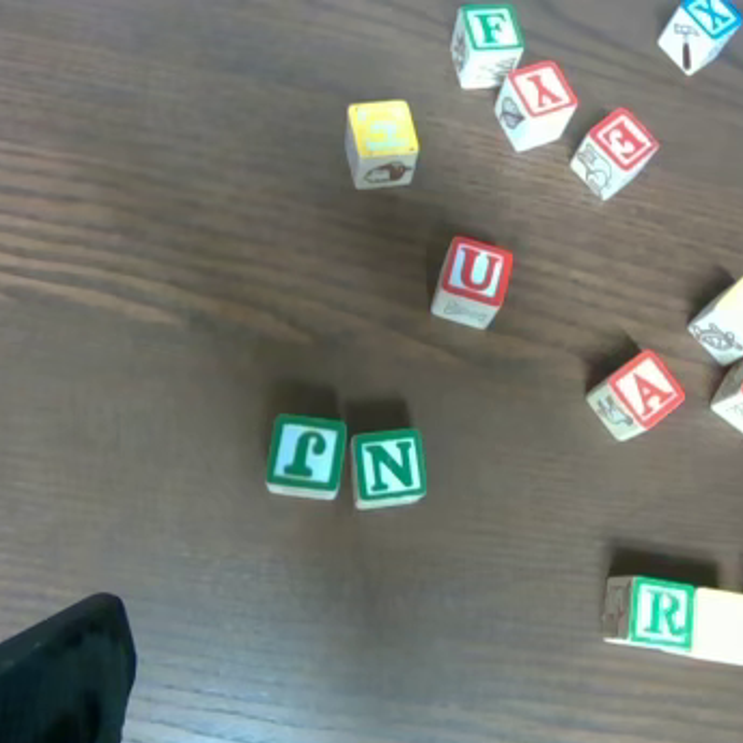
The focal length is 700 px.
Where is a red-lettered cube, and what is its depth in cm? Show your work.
Position in the image: (640, 395)
Edge pixels: (604, 421), (668, 373)
Apparent size = √((668 - 604)² + (421 - 373)²) = 80 px
Real size ≈ 3.8 cm
Distance = focal length · real size / apparent size = 700 · 3.8 / 80 = 33.2 cm
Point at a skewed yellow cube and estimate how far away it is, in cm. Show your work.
Position in the image: (382, 136)
Edge pixels: (378, 101), (386, 185)
Apparent size = √((386 - 378)² + (185 - 101)²) = 84 px
Real size ≈ 4.0 cm
Distance = focal length · real size / apparent size = 700 · 4.0 / 84 = 33.3 cm
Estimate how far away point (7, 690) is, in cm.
7.5
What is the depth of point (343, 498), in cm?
32.1
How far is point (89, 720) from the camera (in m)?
0.089
